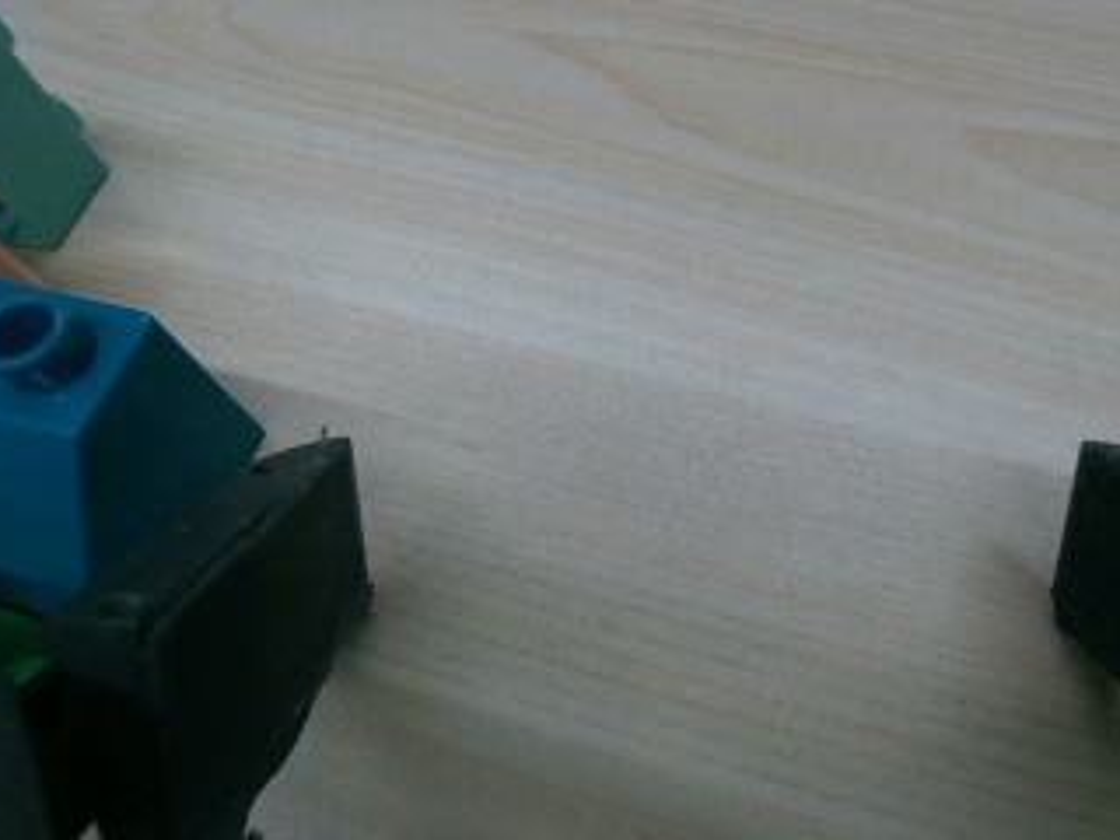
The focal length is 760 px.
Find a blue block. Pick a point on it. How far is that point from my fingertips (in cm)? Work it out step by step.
Where the fingertips would meet: pixel (702, 463), depth ≈ 11.2 cm
Blue block: pixel (75, 432), depth ≈ 7.7 cm
Ahead = object depth - fingertip depth = 7.7 - 11.2 = -3.5 cm
Right of the fingertips ≈ -6.7 cm
Down from the fingertips ≈ -0.5 cm
Distance = sqrt(ahead^2 + right^2 + down^2) = sqrt((-3.5)^2 + (-6.7)^2 + (-0.5)^2) = 7.6 cm
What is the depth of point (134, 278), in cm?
12.4
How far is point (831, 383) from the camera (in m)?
0.11
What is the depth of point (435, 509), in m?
0.10
